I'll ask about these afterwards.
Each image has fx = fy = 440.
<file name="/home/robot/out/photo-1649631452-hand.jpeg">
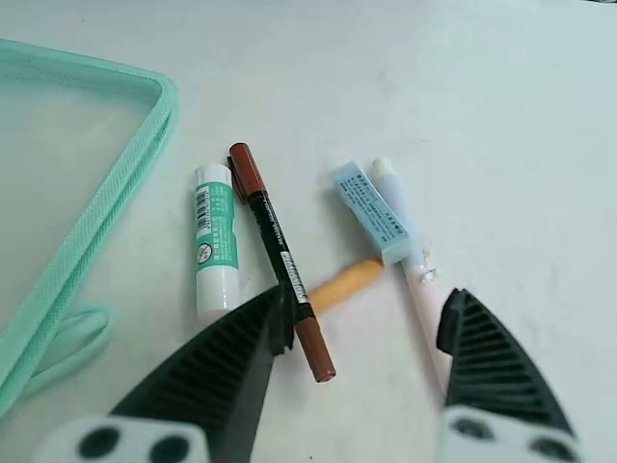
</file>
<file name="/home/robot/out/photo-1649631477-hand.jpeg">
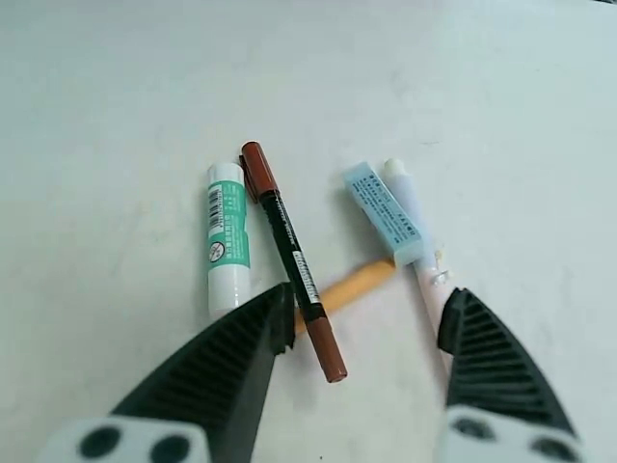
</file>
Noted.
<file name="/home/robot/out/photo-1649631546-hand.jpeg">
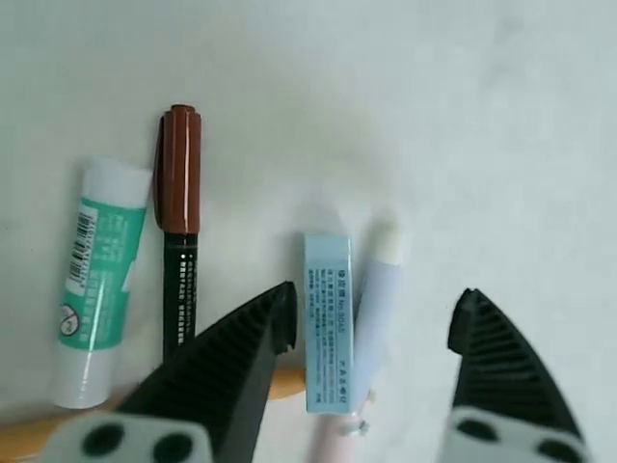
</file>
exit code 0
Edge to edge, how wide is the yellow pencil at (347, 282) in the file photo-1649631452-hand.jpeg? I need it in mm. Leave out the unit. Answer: 12
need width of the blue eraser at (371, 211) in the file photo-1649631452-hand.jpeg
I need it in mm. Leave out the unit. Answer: 15
